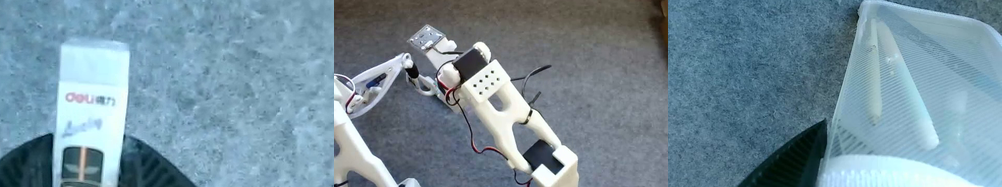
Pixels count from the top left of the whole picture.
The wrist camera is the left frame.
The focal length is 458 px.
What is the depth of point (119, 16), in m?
0.23
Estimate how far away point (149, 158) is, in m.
0.12
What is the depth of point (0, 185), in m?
0.10
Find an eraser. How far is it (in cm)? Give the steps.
Position in the image: (93, 91)
Endpoints: (52, 159), (118, 164)
Size in pixels = sqrt((118 - 52)^2 + (164 - 159)^2) = 66 px
Physical size: about 1.7 cm
Depth = focal length * physical size / size in pixels = 458 * 1.7 / 66 = 11.8 cm
